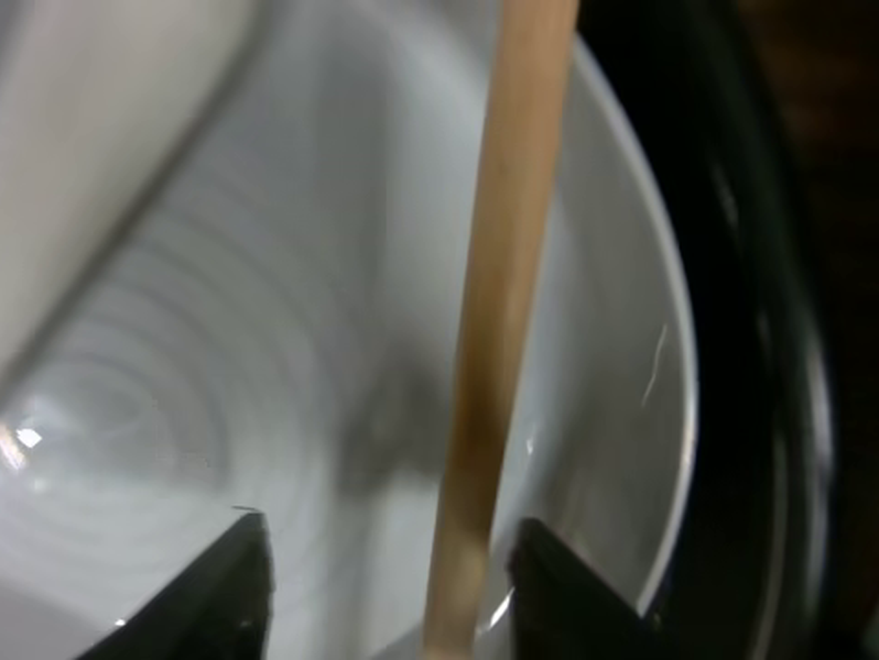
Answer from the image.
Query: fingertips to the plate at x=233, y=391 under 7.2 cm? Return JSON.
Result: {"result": true}
